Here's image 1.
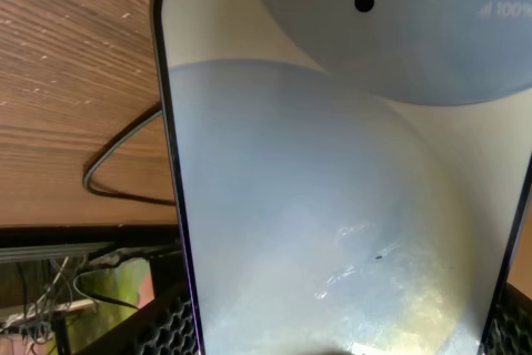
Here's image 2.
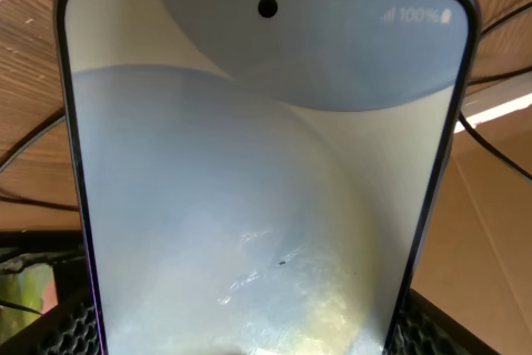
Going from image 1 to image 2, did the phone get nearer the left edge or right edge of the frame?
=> left edge
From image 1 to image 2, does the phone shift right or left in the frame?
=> left
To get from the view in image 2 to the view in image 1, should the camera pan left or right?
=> left
